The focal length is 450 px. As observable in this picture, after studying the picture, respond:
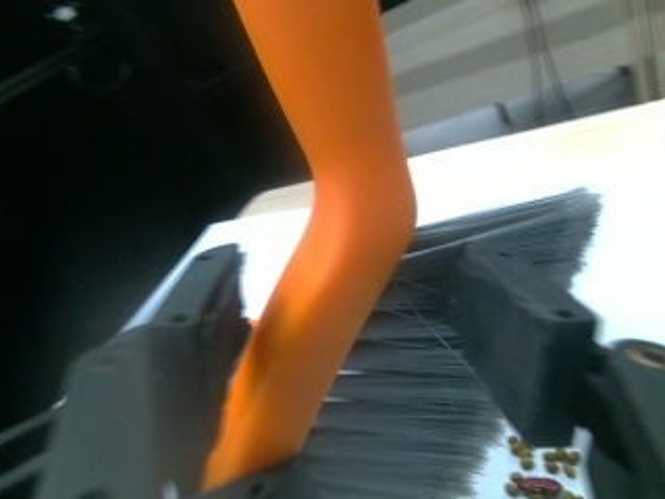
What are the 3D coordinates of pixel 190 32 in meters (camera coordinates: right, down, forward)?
(-0.397, -0.604, 1.229)

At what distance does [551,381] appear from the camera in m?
0.076

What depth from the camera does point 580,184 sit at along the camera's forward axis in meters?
0.326

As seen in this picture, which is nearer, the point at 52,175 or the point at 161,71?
the point at 52,175

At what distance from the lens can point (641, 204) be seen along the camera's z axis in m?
0.287

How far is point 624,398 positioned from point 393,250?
0.143 ft

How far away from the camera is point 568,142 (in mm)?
405

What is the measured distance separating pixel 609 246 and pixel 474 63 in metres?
1.232

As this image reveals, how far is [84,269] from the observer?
3.582 ft

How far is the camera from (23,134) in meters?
1.031

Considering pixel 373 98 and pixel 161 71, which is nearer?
pixel 373 98

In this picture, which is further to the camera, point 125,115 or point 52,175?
point 125,115

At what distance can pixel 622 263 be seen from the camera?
0.857 feet

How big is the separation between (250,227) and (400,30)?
3.480 feet

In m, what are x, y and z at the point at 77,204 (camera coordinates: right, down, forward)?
(-0.642, -0.113, 1.102)

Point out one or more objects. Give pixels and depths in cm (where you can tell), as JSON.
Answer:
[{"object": "bristles", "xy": [431, 364]}, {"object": "handle", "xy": [337, 188], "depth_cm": 8.5}]

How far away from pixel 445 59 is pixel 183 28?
765 mm

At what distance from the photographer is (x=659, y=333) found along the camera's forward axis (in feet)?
0.726
